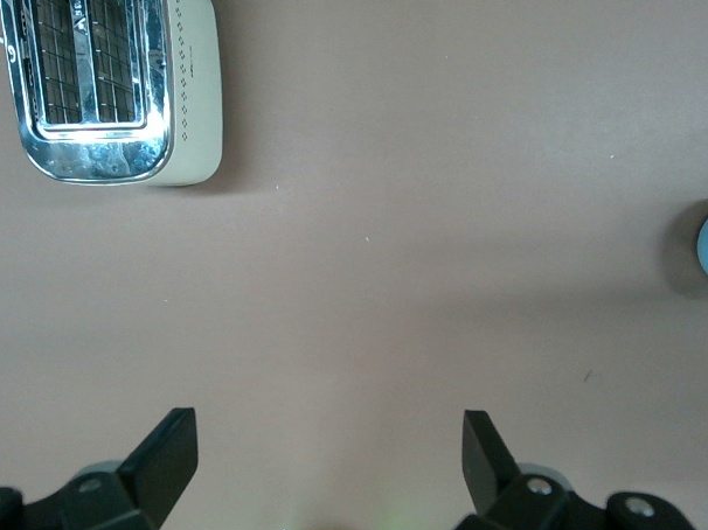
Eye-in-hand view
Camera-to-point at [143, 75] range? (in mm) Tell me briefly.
Estimated at 431 mm.
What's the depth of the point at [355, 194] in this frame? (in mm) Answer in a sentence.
That's 607 mm.
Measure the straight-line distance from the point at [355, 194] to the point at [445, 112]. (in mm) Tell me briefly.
Close to 158 mm.
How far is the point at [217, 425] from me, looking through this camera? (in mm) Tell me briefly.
Approximately 670 mm.
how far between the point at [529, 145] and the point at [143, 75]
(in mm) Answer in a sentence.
I get 462 mm.
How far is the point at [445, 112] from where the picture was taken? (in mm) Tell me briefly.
587 mm.
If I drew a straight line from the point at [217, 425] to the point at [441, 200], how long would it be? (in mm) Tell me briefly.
Best guess: 460 mm.
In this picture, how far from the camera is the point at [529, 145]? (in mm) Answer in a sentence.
I'd say 591 mm.
